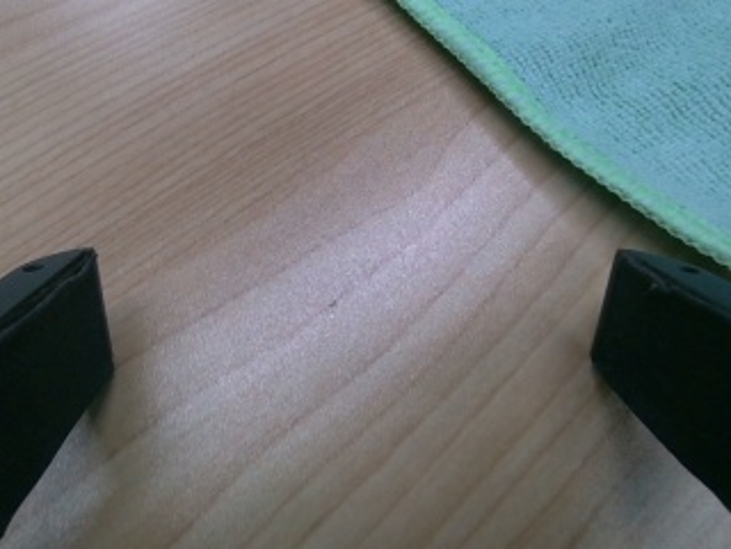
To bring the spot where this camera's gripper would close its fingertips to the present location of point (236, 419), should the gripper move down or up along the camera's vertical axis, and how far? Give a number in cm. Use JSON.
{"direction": "down", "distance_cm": 2.5}

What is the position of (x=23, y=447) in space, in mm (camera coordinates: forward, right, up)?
(61, -45, -23)

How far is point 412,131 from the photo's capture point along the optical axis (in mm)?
119

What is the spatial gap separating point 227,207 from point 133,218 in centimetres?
2.0

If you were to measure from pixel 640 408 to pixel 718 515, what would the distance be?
0.031 m

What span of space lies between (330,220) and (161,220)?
0.037 metres

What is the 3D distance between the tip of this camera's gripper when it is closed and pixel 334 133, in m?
0.036

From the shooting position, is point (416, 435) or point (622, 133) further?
point (622, 133)

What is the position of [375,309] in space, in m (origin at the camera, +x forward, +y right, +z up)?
(0.101, 0.002, -0.007)

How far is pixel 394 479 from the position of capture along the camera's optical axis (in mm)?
89

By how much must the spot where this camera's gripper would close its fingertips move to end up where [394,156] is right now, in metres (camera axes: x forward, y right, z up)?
(0.003, 0.007, 0.029)

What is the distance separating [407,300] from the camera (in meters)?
0.102

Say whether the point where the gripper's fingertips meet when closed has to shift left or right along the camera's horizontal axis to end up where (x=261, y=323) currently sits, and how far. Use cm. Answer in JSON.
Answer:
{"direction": "left", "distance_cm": 2.0}

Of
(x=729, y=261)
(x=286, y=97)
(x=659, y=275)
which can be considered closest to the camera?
(x=659, y=275)

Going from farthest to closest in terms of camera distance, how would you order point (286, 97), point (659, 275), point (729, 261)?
1. point (286, 97)
2. point (729, 261)
3. point (659, 275)

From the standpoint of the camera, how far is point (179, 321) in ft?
0.315

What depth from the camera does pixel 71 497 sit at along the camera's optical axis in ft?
0.270

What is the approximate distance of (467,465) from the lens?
0.091 meters

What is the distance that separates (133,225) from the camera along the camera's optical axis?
4.05 inches

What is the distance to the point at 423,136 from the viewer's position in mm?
118

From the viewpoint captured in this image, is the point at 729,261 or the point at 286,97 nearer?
the point at 729,261

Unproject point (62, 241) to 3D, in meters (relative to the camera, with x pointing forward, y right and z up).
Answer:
(0.100, -0.065, 0.007)

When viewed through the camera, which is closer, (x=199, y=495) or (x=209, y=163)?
(x=199, y=495)

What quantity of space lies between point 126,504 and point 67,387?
2.8 cm

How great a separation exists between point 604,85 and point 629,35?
18 millimetres

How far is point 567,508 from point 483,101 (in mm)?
90

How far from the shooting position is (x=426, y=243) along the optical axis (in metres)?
0.108
